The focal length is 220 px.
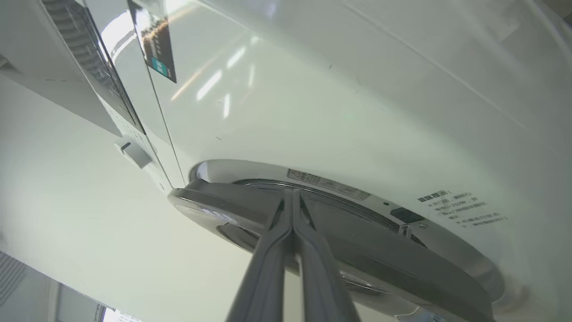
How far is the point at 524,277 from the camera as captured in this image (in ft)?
0.506

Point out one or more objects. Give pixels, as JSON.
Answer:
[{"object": "door", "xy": [380, 259]}]
